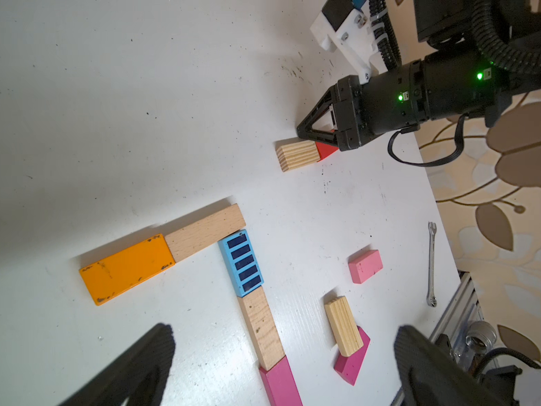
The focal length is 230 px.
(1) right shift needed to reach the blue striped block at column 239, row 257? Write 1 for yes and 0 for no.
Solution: 0
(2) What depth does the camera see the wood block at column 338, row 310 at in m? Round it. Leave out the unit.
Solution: 0.29
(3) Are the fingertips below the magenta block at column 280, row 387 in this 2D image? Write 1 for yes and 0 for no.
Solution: 0
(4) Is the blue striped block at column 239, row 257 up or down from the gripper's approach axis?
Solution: down
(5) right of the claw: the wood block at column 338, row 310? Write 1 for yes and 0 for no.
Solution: 1
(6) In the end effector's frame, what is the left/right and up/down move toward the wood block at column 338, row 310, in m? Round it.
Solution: right 0.07 and down 0.16
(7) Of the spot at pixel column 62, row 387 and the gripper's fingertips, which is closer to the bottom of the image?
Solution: the spot at pixel column 62, row 387
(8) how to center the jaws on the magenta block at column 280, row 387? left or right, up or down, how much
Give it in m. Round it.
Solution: left 0.01 and down 0.17
